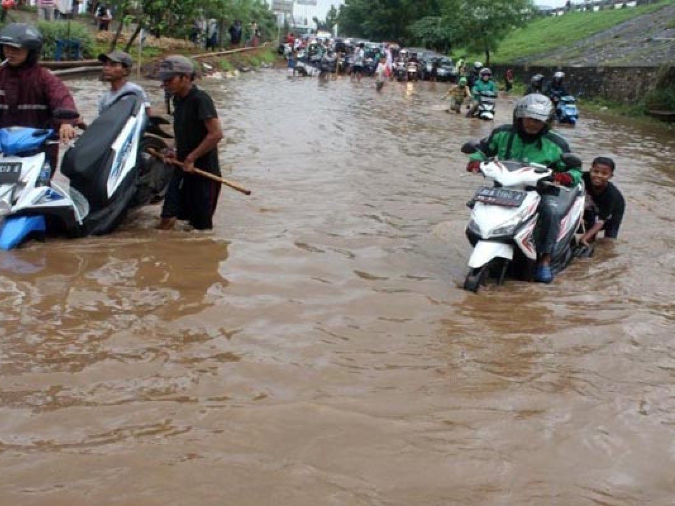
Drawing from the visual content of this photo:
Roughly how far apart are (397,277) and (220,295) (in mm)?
1372

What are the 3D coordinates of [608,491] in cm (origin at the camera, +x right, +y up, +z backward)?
(95, -84, -269)

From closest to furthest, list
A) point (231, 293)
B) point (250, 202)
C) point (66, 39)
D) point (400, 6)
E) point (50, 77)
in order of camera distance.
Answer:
point (231, 293)
point (50, 77)
point (250, 202)
point (66, 39)
point (400, 6)

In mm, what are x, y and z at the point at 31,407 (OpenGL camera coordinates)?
(-1192, -601, -2935)

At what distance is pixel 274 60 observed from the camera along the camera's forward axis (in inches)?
1639

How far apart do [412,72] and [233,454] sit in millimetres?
34687

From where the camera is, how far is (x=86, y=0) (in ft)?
107

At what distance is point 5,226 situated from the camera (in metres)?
5.08

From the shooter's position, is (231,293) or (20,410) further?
(231,293)

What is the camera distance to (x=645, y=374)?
3.88m

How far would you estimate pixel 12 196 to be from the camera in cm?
504

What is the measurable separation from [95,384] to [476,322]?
231cm

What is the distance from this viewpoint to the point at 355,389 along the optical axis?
339 cm

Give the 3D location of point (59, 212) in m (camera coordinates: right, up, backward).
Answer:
(-1.92, 0.28, -5.20)

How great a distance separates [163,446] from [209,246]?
310 cm

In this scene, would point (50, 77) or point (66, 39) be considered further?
point (66, 39)

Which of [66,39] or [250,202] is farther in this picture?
[66,39]

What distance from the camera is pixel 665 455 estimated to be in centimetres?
301

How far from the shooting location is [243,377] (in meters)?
3.41

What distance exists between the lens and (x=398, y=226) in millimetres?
7002

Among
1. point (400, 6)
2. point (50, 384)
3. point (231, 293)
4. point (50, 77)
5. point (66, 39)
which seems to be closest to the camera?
point (50, 384)

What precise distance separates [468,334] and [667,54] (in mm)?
23552

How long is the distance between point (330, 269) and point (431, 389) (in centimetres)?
201
